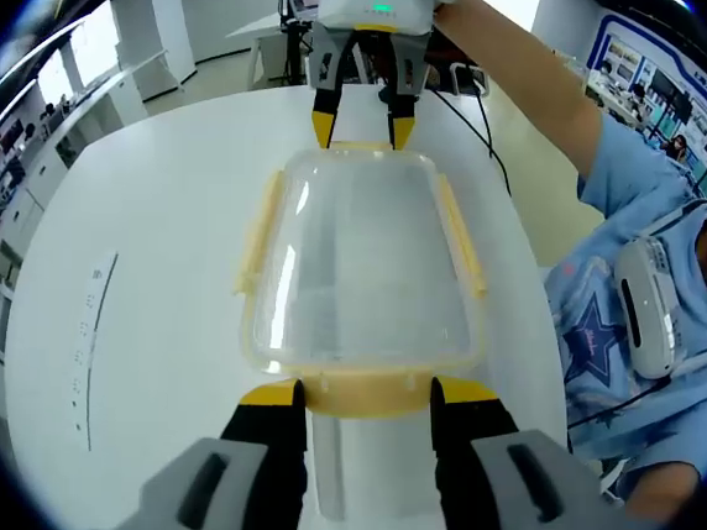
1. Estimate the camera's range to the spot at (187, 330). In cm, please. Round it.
22 cm or so.
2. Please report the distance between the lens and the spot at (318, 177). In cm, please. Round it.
I'd say 25 cm.
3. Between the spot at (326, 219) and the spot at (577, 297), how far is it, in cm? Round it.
Close to 41 cm.
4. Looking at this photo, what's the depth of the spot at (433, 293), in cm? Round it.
Looks like 21 cm.
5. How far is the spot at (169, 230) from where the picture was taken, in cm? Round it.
I'd say 28 cm.
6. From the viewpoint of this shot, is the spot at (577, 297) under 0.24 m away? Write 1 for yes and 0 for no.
0
